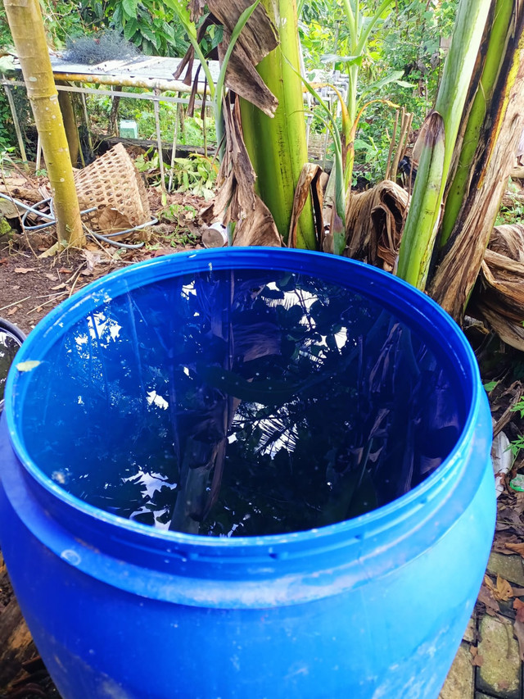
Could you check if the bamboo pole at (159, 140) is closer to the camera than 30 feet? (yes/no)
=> yes
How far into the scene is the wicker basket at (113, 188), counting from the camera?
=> 11.6 feet
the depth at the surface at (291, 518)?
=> 5.0 feet
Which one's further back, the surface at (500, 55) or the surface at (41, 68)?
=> the surface at (41, 68)
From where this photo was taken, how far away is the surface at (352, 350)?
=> 5.6 feet
